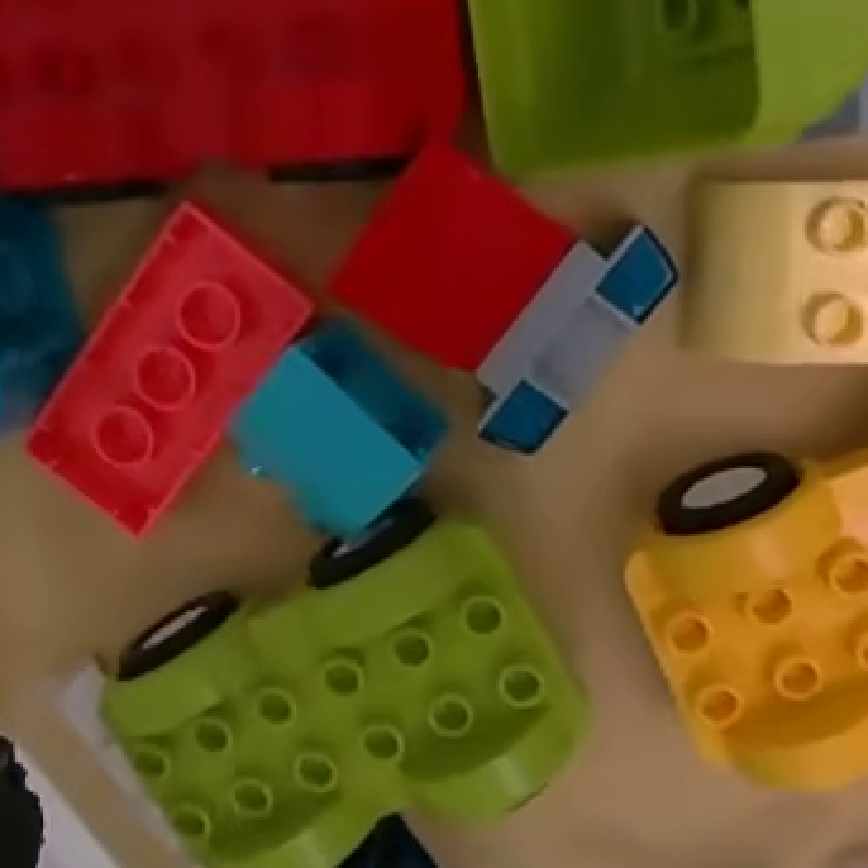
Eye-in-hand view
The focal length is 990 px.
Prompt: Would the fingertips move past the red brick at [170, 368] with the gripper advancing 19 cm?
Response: Yes

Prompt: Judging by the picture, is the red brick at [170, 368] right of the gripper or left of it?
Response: Left

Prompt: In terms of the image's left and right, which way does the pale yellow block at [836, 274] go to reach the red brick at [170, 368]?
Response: Left

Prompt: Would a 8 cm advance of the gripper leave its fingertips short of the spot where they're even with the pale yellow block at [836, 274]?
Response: Yes

